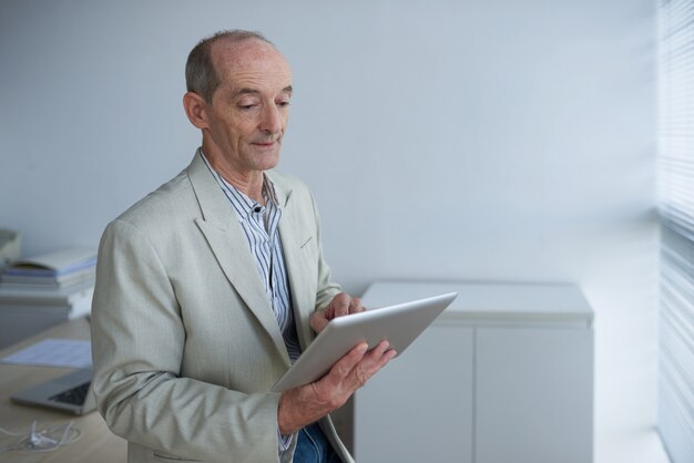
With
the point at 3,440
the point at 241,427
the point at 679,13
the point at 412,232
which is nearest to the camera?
the point at 241,427

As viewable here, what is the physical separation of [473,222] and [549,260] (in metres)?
0.35

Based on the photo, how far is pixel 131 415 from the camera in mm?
1455

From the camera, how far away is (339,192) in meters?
3.47

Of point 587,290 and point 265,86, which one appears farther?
point 587,290

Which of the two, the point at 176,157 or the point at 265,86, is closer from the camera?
the point at 265,86

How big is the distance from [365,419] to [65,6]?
88.6 inches

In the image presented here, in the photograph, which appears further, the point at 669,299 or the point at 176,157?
the point at 176,157

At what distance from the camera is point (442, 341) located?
9.73 feet

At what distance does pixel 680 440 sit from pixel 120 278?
2213 mm

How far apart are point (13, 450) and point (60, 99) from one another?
207cm

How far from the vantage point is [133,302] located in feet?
4.79

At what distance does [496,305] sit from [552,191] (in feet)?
2.01

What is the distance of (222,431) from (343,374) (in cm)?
24

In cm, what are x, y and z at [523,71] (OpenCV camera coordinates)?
(71, -65, 329)

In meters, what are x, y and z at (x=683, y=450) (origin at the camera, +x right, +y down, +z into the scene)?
(1.16, 0.75, 2.80)

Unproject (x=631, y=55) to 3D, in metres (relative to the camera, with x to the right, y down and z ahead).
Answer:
(1.11, -0.69, 3.19)

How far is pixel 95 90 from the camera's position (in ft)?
12.0

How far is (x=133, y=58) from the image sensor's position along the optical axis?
360 centimetres

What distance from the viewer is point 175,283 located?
151cm

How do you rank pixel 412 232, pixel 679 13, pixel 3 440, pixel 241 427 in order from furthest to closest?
1. pixel 412 232
2. pixel 679 13
3. pixel 3 440
4. pixel 241 427

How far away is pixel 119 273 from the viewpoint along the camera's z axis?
1463 millimetres

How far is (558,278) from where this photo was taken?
11.0ft
